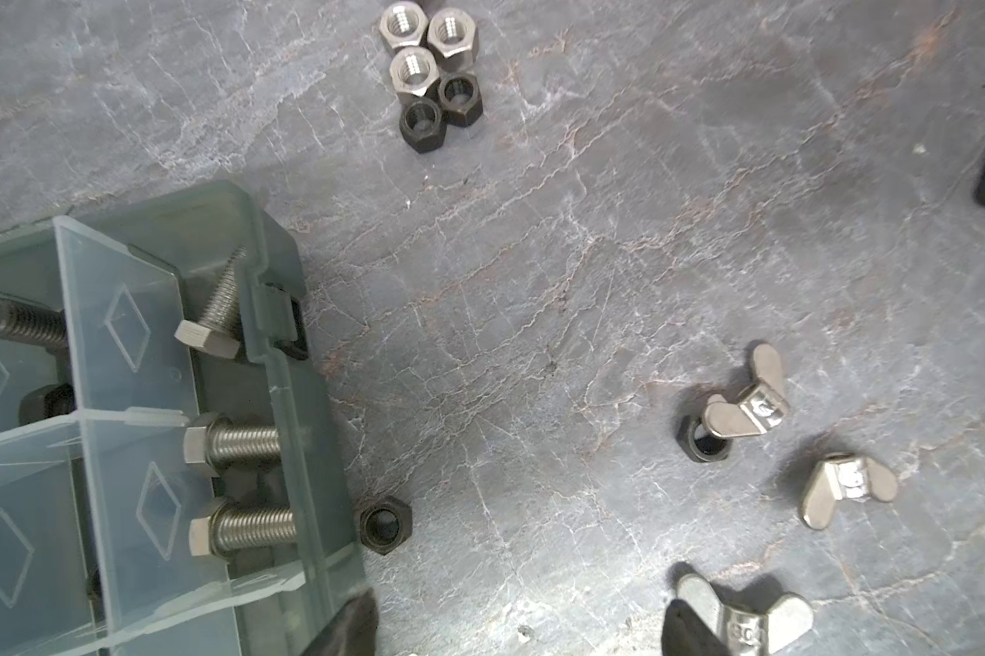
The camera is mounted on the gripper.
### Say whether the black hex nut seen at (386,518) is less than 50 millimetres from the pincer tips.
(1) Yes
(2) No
2

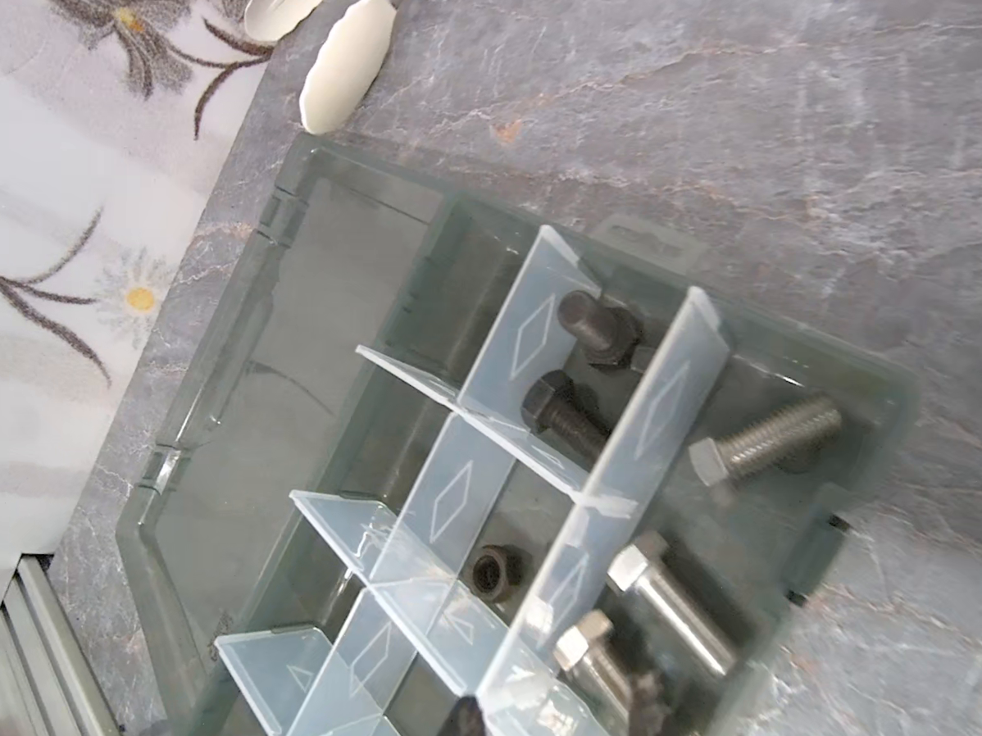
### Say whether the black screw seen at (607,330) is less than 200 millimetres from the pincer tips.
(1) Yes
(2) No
1

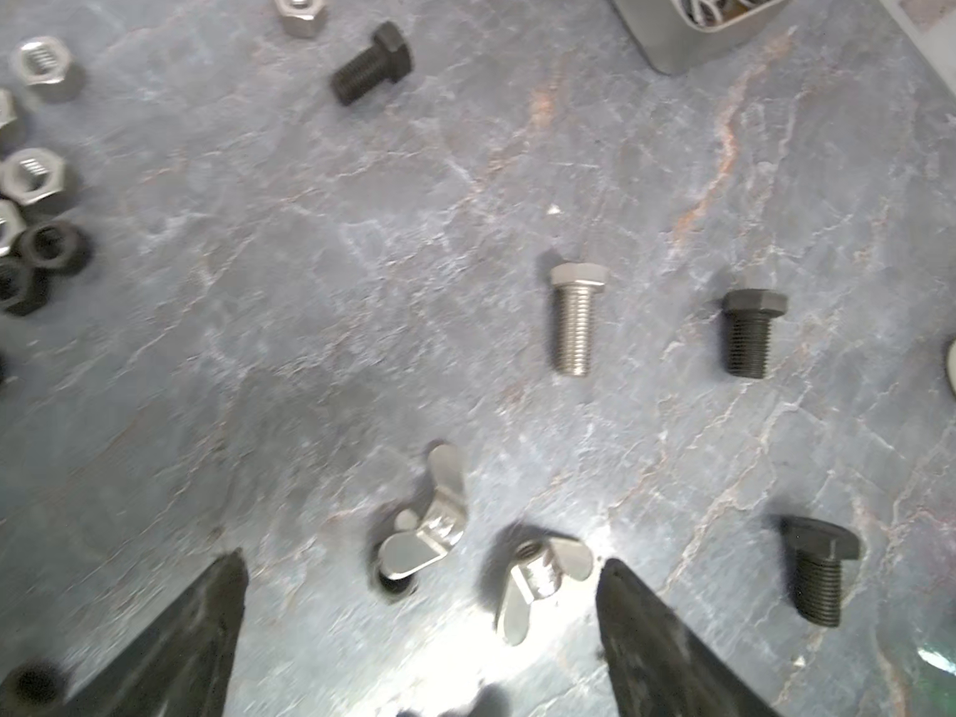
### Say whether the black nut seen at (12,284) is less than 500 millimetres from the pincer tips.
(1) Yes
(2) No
1

